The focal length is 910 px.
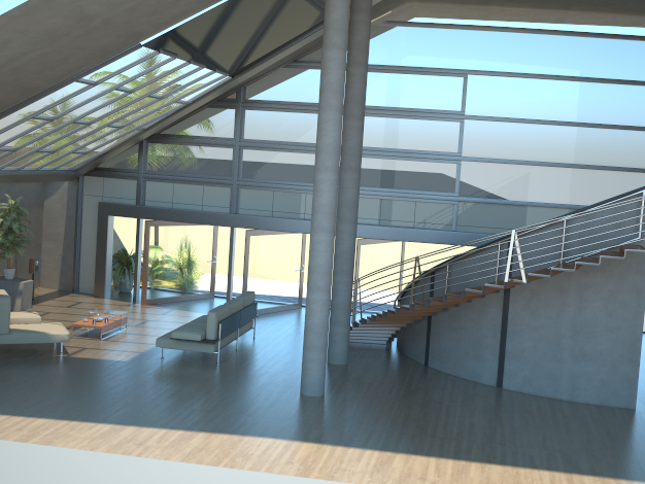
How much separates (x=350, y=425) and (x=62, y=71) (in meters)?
6.84

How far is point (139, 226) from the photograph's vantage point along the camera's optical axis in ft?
70.8

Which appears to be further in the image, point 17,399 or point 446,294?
point 446,294

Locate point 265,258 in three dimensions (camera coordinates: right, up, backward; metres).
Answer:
(-1.30, -0.39, -20.88)

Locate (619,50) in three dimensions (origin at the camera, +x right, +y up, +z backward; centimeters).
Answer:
(639, 411, -1946)

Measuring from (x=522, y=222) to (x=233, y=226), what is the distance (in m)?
6.41

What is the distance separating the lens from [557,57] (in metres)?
19.5

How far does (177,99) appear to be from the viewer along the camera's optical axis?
1885 cm

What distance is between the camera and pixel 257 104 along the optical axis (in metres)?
20.5

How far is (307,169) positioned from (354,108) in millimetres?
4484

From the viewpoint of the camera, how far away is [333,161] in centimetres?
1383

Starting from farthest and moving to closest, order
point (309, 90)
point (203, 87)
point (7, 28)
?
point (309, 90) → point (203, 87) → point (7, 28)

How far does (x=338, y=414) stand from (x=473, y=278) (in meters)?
3.92

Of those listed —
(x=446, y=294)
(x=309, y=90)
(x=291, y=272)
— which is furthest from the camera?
(x=291, y=272)

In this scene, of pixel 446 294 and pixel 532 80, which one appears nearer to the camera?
pixel 446 294

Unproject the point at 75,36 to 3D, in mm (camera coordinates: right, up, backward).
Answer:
(-3407, 2840, -12651)

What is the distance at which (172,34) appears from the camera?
14339mm

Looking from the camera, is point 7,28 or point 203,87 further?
point 203,87

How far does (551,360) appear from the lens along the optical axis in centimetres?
1490

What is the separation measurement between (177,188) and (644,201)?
36.0ft

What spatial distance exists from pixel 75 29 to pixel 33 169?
770 cm

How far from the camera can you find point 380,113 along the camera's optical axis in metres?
19.9

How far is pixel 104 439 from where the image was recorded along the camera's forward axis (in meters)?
11.5
